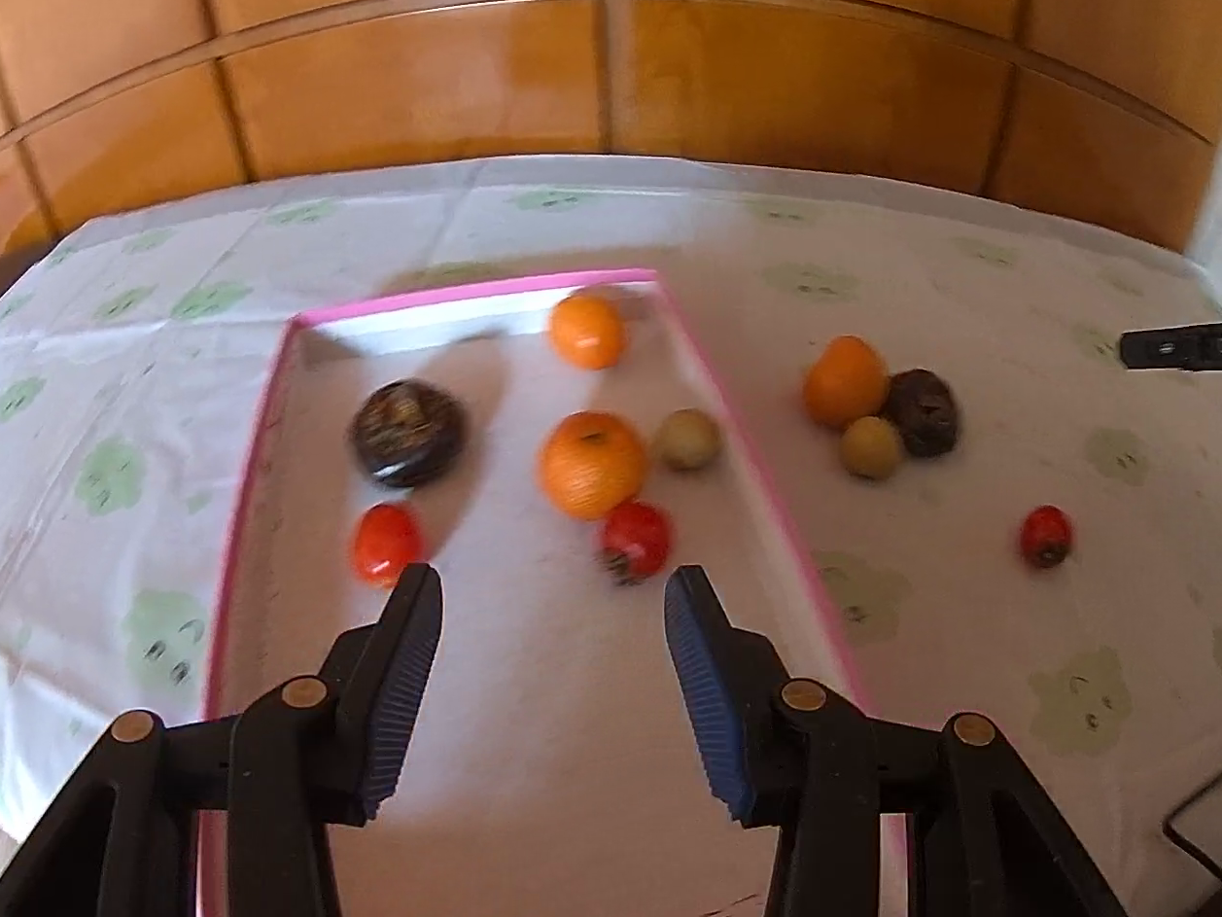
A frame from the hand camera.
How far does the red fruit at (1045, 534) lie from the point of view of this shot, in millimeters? 179 mm
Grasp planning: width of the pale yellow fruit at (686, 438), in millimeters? 27 mm
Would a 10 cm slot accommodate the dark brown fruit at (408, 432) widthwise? Yes
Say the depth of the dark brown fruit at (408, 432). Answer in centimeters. 22.2 cm
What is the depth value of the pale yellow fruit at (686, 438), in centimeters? 22.3 cm
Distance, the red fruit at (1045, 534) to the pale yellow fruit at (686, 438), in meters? 0.162 m
